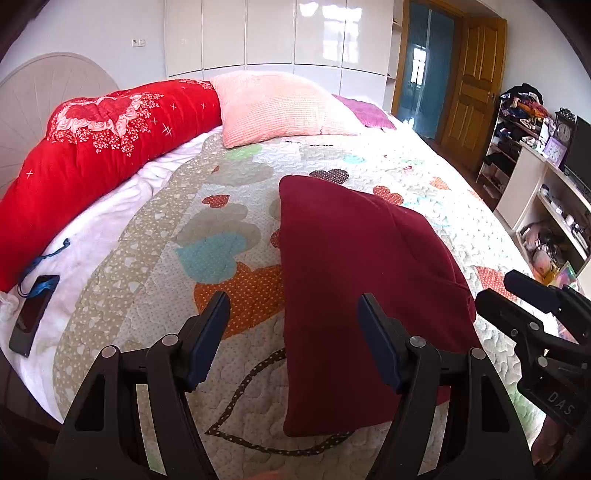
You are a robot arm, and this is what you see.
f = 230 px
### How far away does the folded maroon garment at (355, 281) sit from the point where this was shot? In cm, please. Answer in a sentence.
From the lens, the folded maroon garment at (355, 281) is about 17.6 cm away.

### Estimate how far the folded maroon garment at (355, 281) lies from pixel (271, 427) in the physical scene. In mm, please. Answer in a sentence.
Between pixel (271, 427) and the folded maroon garment at (355, 281), the distance is 140 mm.

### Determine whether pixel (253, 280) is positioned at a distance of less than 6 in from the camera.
no

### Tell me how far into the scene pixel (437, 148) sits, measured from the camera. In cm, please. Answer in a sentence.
Pixel (437, 148) appears at a camera distance of 236.4 cm.

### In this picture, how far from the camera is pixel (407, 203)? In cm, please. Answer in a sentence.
Looking through the camera, pixel (407, 203) is about 37.3 cm away.

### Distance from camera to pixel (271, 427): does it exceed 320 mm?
no

